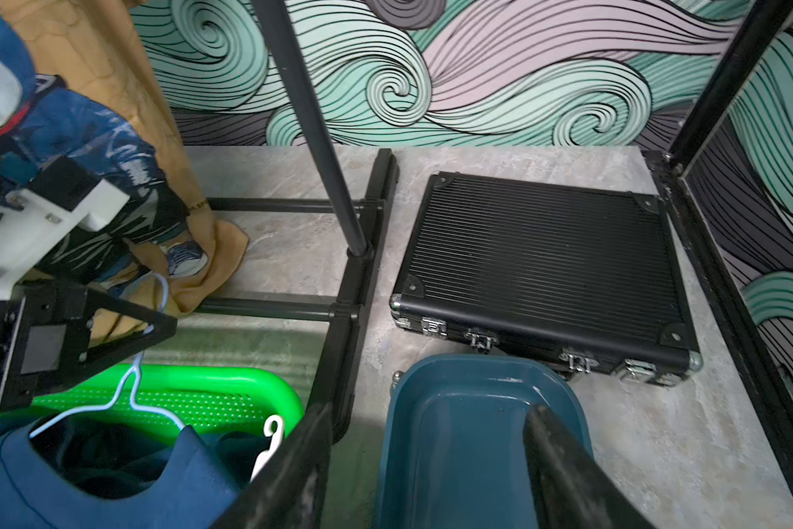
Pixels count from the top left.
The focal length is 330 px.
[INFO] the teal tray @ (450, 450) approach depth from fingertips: 13.3cm
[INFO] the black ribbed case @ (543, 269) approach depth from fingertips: 24.3cm
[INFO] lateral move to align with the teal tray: Right: 2.6cm
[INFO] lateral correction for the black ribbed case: Right: 13.0cm
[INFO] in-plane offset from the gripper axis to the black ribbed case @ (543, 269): Right: 13.0cm, down: 10.5cm
